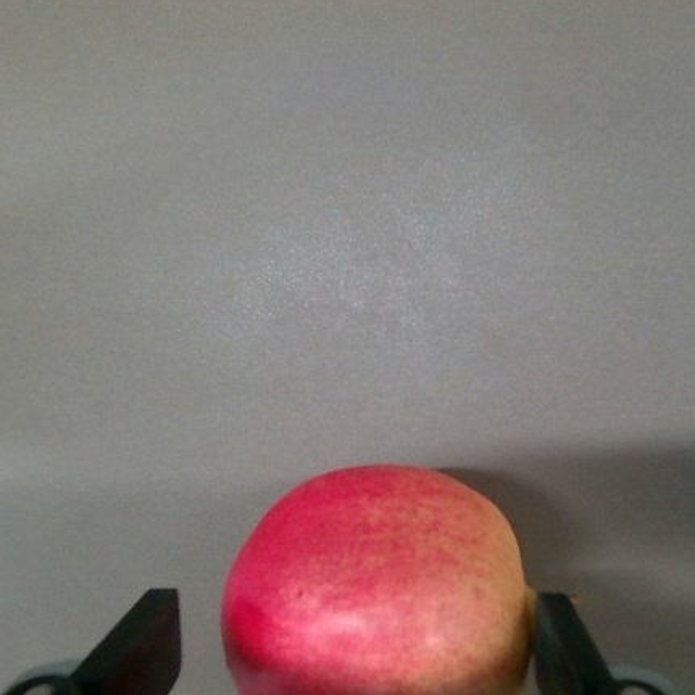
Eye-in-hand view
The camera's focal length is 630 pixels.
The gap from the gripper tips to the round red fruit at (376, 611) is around 3.9 cm.
